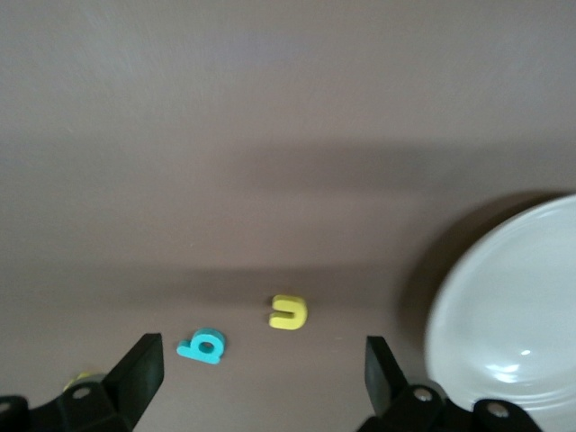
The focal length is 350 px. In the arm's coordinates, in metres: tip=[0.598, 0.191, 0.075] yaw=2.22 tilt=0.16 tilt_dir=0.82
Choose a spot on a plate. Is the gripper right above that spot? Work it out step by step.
Plate: pixel (500, 328)
Going straight down, the gripper lands at: (270, 270)
Error right in the image ≈ 0.172 m
Error up in the image ≈ -0.050 m
Image right, in the arm's axes = (cos(yaw), sin(yaw)) = (cos(2.22), sin(2.22)) = (-0.605, 0.797)
Image up, in the arm's axes = (-sin(yaw), cos(yaw)) = (-0.797, -0.605)
Move = error right × image right + error up × image up = 0.172 × (-0.605, 0.797) + (-0.050) × (-0.797, -0.605) = (-0.064, 0.167) m
New position = tip + move = (0.598, 0.191) + (-0.064, 0.167) = (0.534, 0.358) m
Distance to move = √((-0.064)² + 0.167²) = 0.179 m
Lined up (within 0.02 m)? 0.179 ≥ 0.02, so no
